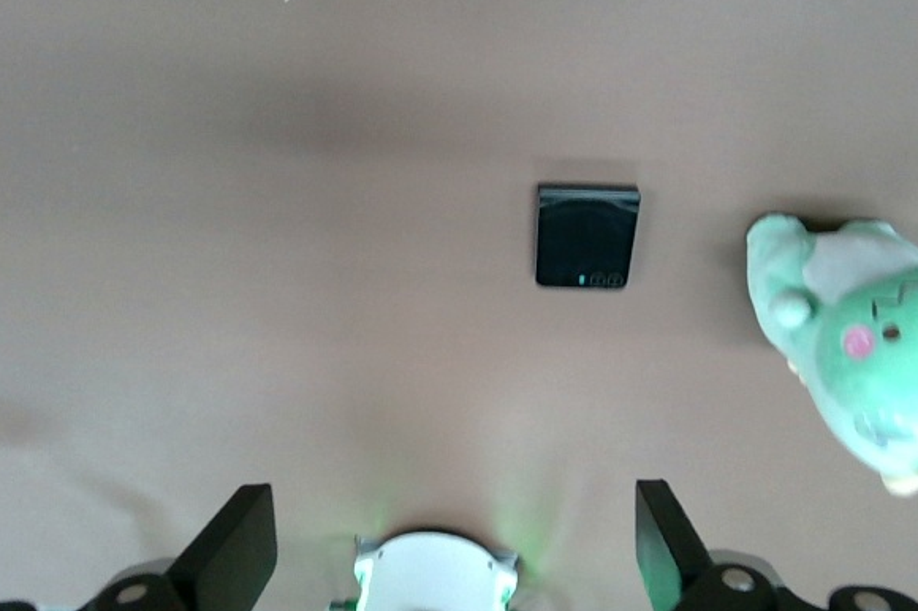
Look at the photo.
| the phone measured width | 7.1 centimeters |
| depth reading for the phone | 44.6 centimeters |
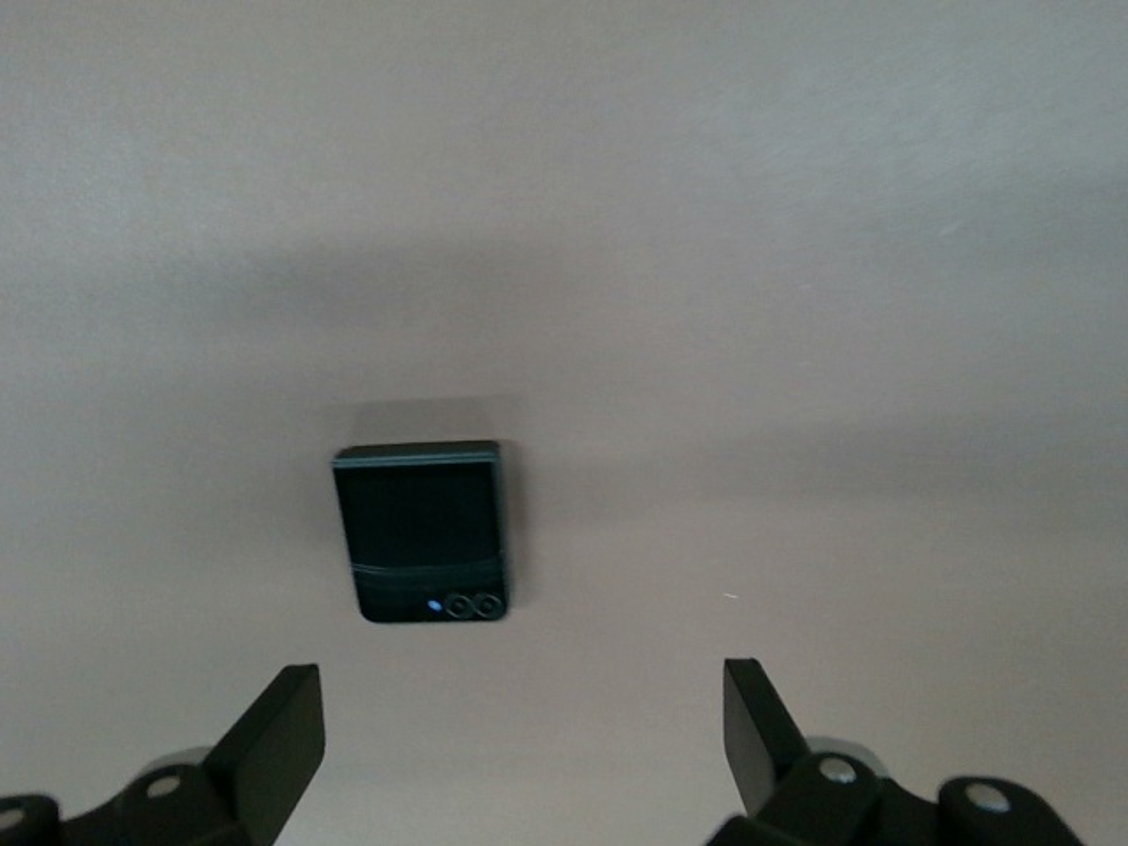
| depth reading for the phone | 29.8 centimeters |
